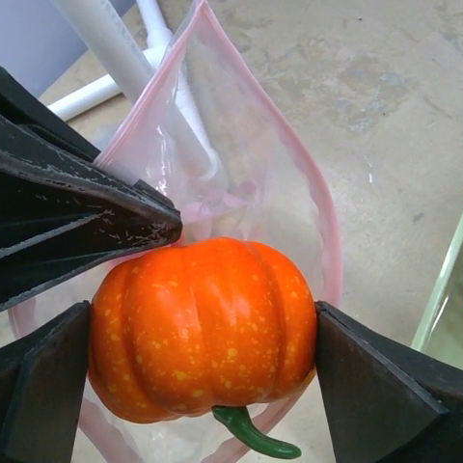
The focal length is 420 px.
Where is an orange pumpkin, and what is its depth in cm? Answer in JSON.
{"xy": [204, 313], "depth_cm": 11.4}
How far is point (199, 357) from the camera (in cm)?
11.0
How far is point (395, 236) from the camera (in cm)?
34.5
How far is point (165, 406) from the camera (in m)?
0.116
